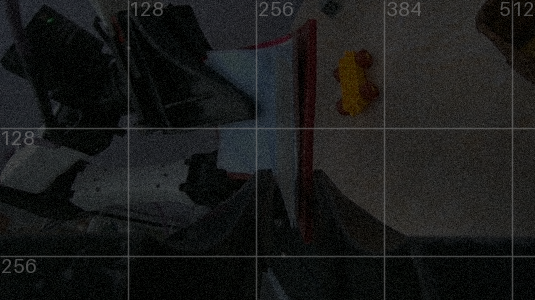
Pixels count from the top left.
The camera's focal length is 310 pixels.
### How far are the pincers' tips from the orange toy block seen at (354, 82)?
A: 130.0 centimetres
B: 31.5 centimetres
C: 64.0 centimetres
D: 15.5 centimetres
B: 31.5 centimetres

